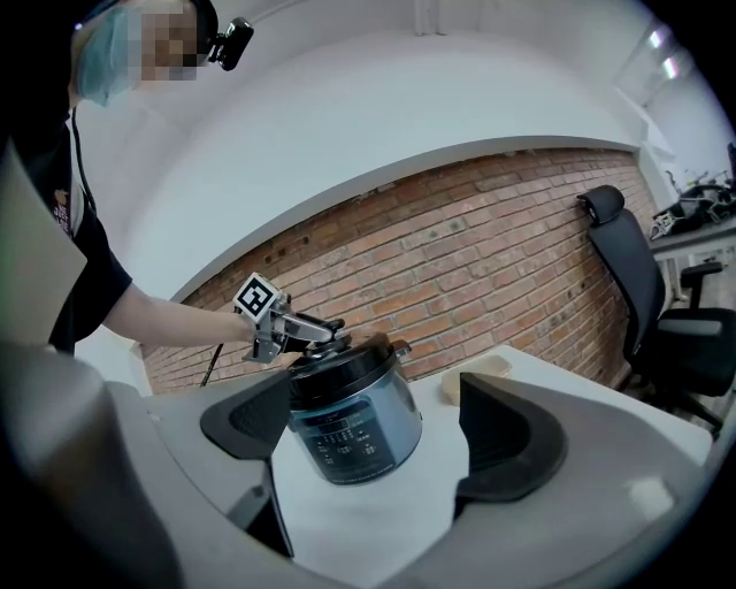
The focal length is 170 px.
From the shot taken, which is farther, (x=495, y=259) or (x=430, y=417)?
(x=495, y=259)

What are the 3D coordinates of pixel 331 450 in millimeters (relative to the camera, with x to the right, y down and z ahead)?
(-53, 219, 186)

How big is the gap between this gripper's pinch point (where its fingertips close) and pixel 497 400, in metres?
0.08

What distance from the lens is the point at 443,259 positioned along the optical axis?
0.56 metres

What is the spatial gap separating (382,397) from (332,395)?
71 mm

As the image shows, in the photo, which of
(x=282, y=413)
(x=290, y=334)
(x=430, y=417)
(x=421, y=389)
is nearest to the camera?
(x=282, y=413)

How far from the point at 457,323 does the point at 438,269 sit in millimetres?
191

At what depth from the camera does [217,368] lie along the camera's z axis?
699mm

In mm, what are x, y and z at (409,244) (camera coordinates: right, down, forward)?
(137, -160, 581)

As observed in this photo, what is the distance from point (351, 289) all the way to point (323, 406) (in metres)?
0.43

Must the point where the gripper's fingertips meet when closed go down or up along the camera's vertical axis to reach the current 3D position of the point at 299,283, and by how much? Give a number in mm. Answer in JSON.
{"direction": "up", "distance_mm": 80}

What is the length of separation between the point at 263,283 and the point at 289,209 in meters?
0.36

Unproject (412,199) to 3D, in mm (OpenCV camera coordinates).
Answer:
(154, -335, 588)

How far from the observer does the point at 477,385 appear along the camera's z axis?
67mm

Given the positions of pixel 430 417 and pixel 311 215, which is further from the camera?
pixel 311 215

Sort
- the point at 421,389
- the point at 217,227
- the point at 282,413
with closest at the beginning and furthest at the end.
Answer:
the point at 282,413 < the point at 421,389 < the point at 217,227

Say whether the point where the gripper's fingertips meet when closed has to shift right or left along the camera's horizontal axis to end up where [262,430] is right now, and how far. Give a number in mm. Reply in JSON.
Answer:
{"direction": "left", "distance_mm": 38}

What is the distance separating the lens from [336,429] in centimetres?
19.1

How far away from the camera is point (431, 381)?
0.50 meters

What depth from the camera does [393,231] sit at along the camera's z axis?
593 millimetres

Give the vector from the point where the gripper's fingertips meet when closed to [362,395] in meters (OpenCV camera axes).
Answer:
(-0.003, 0.088, 0.107)

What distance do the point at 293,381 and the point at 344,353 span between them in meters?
0.08

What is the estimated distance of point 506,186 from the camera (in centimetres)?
52.7

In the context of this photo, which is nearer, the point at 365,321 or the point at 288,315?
the point at 288,315

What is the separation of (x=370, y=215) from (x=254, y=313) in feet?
1.67

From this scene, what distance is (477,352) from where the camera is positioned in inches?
20.44

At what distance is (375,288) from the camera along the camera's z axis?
591 mm
